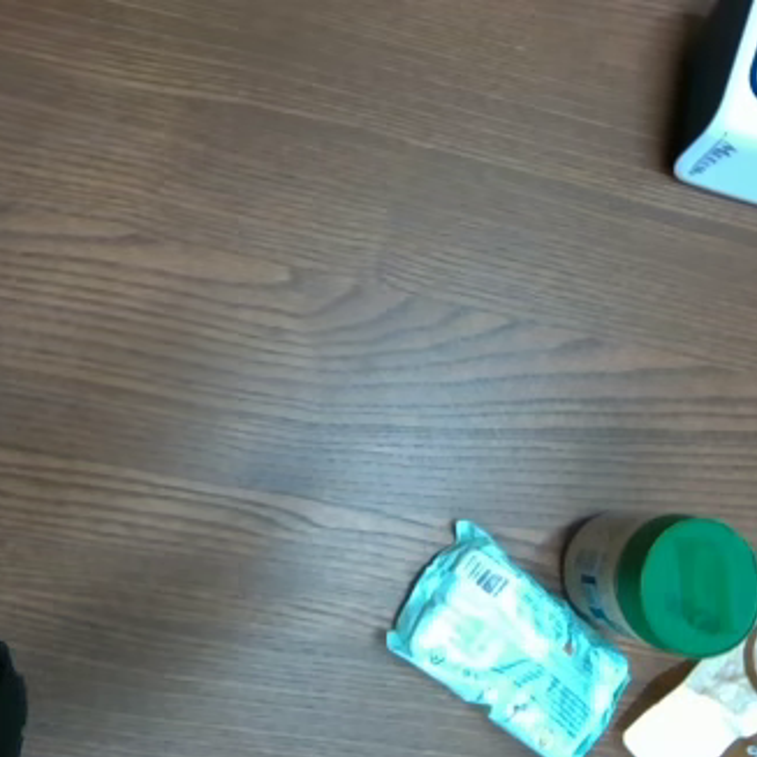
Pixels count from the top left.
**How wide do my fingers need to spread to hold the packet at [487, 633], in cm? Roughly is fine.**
7 cm, roughly.

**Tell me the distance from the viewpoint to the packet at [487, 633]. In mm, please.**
It's roughly 390 mm from the lens.

